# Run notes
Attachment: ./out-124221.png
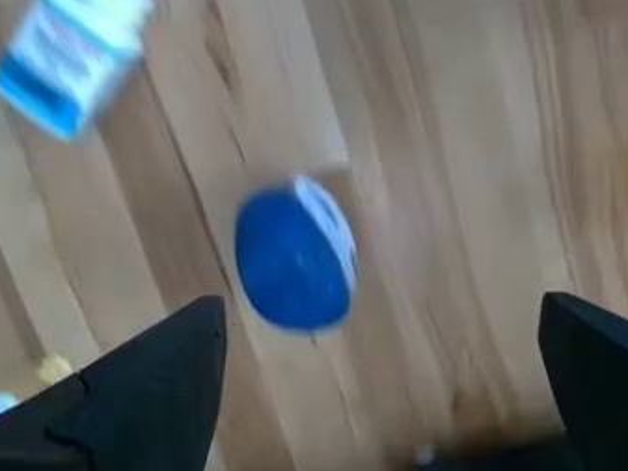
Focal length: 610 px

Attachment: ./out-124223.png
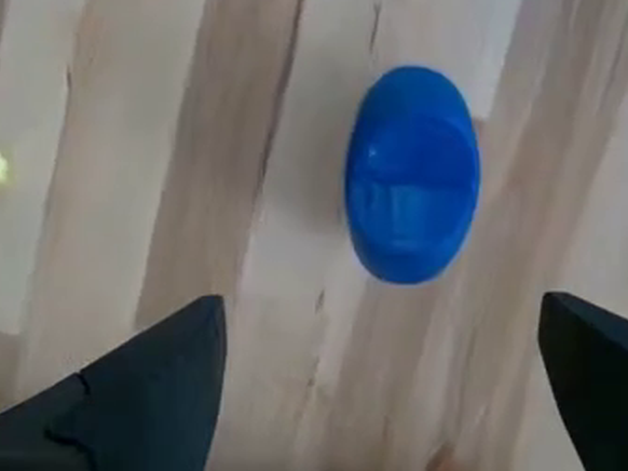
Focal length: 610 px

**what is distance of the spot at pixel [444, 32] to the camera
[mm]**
254 mm.

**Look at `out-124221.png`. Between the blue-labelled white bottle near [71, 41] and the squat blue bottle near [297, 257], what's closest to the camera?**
The squat blue bottle.

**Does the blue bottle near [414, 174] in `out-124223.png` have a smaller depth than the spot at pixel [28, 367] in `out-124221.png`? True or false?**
True.

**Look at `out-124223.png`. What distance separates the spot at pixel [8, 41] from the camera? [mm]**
275 mm.

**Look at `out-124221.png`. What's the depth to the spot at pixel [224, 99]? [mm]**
331 mm.

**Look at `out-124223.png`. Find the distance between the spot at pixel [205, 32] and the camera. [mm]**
265 mm.

